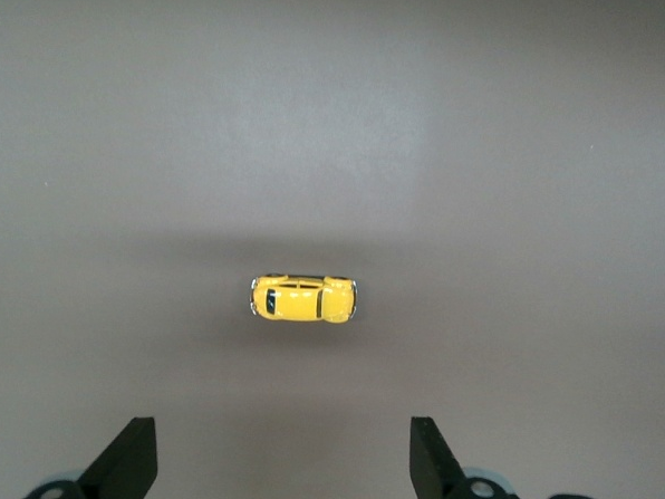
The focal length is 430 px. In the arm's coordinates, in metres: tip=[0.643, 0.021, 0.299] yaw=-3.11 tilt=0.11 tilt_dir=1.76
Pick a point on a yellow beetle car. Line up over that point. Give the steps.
Yellow beetle car: pixel (291, 297)
Where the gripper would land: (296, 265)
Error right in the image ~ -0.006 m
Error up in the image ~ -0.025 m
Image right, in the arm's axes = (cos(yaw), sin(yaw)) = (cos(-3.11), sin(-3.11)) = (-1.000, -0.032)
Image up, in the arm's axes = (-sin(yaw), cos(yaw)) = (0.032, -1.000)
Move = error right * image right + error up * image up = -0.006 * (-1.000, -0.032) + (-0.025) * (0.032, -1.000) = (0.005, 0.025) m
Target = tip + move = (0.643, 0.021) + (0.005, 0.025) = (0.648, 0.046) m
Length of the move = sqrt(0.005**2 + 0.025**2) = 0.025 m
Lined up to begin with (within 0.02 m)? 0.025 >= 0.02, so no
